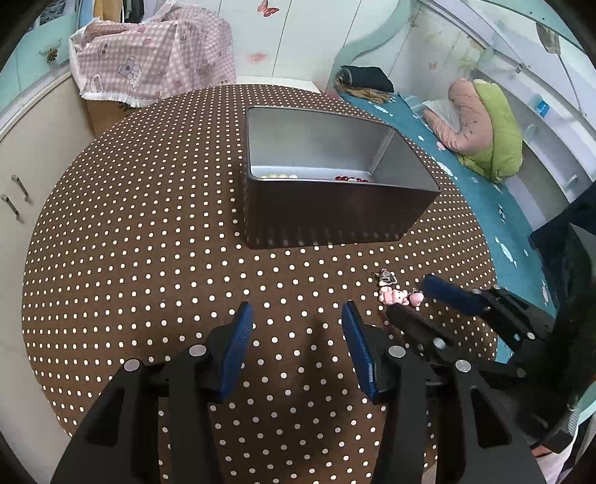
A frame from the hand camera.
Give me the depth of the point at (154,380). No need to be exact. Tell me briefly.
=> 59 millimeters or so.
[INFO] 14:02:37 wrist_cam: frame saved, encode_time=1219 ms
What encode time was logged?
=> The logged encode time was 1219 ms.
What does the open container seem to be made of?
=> It seems to be made of metal.
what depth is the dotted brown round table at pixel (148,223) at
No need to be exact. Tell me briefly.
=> 165 millimeters.
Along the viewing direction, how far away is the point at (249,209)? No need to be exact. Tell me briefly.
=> I'd say 138 millimeters.
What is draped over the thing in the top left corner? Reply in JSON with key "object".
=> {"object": "pink checked cloth"}
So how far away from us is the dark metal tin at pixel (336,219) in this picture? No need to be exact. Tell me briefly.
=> It's roughly 159 millimeters from the lens.
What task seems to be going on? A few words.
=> Picking up small trinkets
